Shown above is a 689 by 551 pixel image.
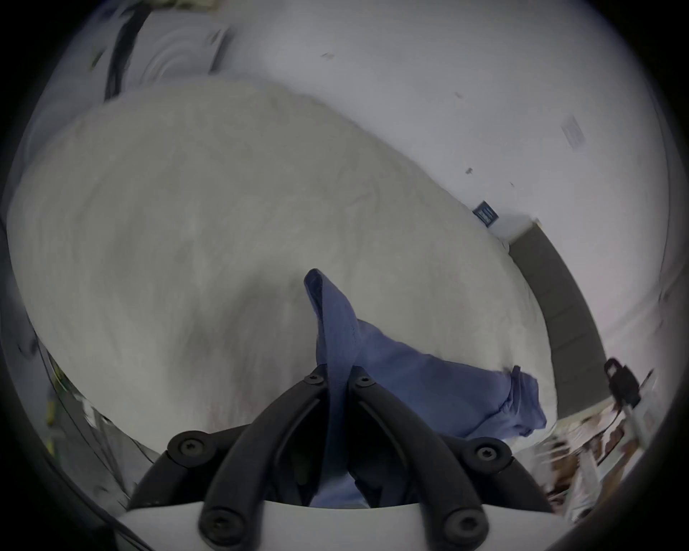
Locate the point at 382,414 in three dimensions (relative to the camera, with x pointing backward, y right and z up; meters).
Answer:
(-0.063, 0.014, -0.050)

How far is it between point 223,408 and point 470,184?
135.5 cm

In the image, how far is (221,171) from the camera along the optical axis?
0.238 m

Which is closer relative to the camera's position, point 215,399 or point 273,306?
point 215,399

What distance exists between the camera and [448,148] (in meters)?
0.863

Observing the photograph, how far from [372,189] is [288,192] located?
0.712 ft

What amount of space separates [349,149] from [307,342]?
54.5cm

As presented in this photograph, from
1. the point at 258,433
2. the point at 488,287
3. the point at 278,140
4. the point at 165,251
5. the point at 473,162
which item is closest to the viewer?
the point at 258,433

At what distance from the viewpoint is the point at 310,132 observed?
0.462m

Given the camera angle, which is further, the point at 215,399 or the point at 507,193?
the point at 507,193

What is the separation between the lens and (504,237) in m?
1.144

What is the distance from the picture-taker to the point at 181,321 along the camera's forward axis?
0.453 feet

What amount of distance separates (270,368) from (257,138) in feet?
1.328

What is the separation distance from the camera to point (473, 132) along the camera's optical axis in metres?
0.757

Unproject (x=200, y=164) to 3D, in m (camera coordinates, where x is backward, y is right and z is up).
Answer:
(-0.224, -0.214, 0.167)

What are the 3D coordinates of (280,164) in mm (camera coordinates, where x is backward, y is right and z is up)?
(-309, -112, 194)

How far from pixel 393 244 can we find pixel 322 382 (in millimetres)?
300

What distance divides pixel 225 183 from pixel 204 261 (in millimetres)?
129

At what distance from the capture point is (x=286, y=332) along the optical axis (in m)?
0.185

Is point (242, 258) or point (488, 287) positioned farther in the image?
point (488, 287)

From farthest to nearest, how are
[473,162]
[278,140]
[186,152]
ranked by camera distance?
[473,162]
[278,140]
[186,152]

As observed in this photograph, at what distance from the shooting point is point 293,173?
314mm

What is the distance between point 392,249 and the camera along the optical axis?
34.1cm
